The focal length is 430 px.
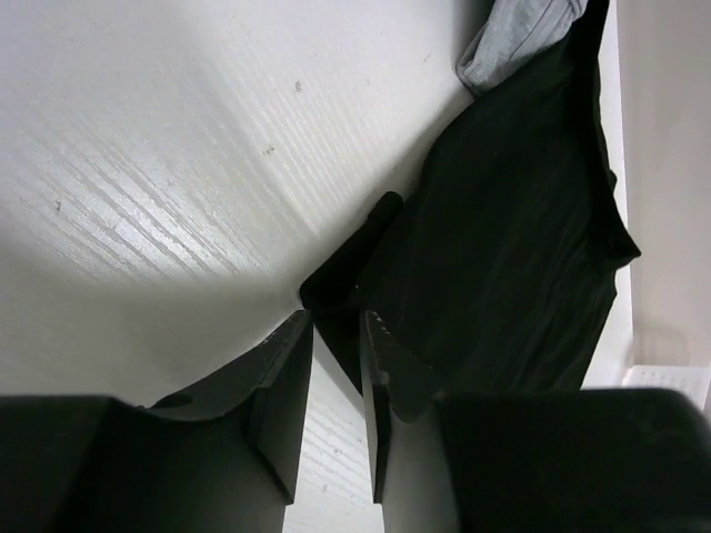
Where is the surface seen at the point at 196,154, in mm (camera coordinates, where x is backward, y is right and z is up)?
(-123, -43, 34)

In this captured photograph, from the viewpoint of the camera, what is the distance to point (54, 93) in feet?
0.317

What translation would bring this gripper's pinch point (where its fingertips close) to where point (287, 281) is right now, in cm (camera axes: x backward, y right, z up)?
(-0.6, -1.7, 1.3)

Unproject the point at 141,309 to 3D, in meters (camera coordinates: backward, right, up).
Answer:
(-0.119, -0.057, -0.010)

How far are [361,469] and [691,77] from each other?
47.0cm

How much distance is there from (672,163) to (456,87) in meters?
0.413

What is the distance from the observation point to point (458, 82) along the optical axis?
21.2 centimetres

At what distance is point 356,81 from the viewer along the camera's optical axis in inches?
6.39

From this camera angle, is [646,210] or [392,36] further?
[646,210]

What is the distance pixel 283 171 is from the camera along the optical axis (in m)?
0.146

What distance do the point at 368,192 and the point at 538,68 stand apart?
0.430 feet

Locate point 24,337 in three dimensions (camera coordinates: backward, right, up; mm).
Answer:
(-100, -75, -15)

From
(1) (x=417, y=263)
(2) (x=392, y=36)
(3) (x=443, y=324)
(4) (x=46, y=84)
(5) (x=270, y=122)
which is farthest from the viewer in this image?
(3) (x=443, y=324)

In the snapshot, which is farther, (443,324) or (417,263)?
(443,324)

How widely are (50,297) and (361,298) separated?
102 mm

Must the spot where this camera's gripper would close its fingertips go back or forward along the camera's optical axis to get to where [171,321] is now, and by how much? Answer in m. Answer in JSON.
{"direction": "back", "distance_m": 0.024}

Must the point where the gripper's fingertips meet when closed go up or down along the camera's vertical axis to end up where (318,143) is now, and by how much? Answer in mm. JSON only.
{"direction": "up", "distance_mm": 63}

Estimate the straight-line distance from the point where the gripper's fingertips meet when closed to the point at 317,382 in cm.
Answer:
3.9

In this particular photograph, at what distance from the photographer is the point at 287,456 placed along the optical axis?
0.353ft

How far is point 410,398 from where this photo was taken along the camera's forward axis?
74mm

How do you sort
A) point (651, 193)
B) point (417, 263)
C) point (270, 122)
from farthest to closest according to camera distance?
point (651, 193) > point (417, 263) > point (270, 122)

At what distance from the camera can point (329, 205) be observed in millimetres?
164

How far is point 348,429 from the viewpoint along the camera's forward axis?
0.196m

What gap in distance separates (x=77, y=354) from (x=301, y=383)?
0.061 meters

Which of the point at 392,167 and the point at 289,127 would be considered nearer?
the point at 289,127

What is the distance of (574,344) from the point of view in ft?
1.289

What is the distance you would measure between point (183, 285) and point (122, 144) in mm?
42
